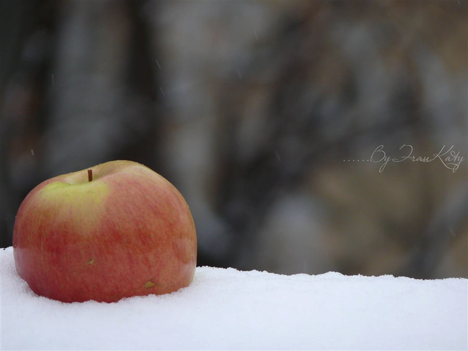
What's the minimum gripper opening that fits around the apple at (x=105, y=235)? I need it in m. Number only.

0.077

